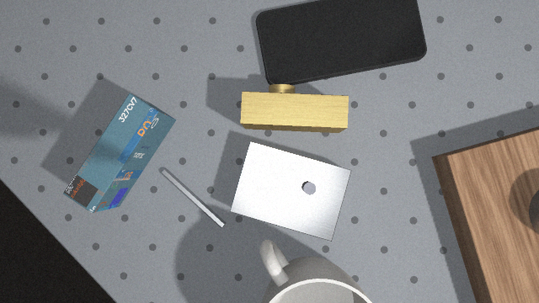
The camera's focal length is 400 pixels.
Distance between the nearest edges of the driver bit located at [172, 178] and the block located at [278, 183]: 13 millimetres
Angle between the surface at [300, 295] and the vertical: 90 degrees
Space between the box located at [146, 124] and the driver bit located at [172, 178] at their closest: 16 millimetres
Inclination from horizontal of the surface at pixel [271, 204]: 0 degrees
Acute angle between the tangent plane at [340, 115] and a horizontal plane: 0 degrees
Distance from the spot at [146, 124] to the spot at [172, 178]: 64 millimetres
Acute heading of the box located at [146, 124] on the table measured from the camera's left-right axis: 57 degrees
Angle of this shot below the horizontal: 87 degrees
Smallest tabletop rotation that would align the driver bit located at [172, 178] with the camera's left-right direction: 42 degrees
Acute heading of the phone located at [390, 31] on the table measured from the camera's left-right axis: 11 degrees
